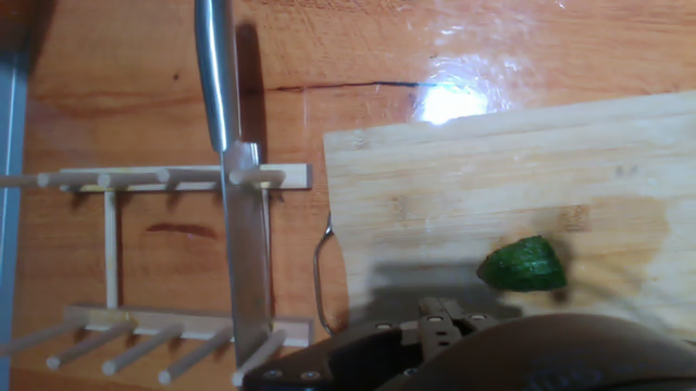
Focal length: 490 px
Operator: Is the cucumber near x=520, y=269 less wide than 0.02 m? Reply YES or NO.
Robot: NO
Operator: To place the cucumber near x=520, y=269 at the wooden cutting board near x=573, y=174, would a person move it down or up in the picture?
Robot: up
